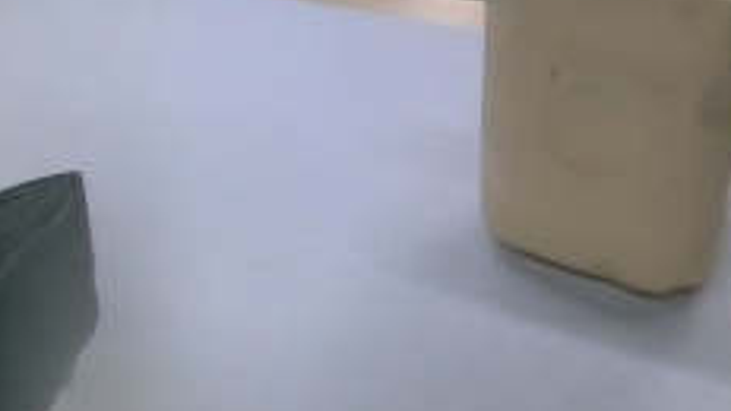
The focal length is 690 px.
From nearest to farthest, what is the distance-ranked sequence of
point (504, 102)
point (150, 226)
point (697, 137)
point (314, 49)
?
1. point (697, 137)
2. point (504, 102)
3. point (150, 226)
4. point (314, 49)

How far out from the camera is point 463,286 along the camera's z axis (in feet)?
0.809

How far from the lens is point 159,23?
1.554 feet

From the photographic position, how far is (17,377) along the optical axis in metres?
0.073

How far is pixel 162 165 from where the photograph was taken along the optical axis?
324 millimetres

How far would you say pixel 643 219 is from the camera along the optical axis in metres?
0.213

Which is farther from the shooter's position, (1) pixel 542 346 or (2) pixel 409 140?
(2) pixel 409 140

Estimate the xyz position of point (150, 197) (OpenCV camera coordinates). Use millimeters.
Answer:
(-95, -4, 304)

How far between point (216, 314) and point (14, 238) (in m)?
0.174

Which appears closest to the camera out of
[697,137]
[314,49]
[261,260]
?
[697,137]

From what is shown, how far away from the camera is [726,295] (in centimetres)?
23.5

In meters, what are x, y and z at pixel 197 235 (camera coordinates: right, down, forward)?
(-0.068, 0.012, 0.280)

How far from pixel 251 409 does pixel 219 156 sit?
14.8 centimetres

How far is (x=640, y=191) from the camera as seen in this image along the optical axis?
0.683 ft

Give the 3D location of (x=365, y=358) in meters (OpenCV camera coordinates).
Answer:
(0.000, 0.048, 0.224)

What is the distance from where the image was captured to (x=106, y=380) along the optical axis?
0.732ft

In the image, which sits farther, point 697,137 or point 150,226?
point 150,226

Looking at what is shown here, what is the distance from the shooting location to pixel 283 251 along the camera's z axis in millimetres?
269

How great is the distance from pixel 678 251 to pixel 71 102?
0.320 meters

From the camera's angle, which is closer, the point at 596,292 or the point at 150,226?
the point at 596,292

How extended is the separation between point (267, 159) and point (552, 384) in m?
0.169

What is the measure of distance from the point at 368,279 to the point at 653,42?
12.6cm

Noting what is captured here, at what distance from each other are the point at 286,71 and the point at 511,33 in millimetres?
215
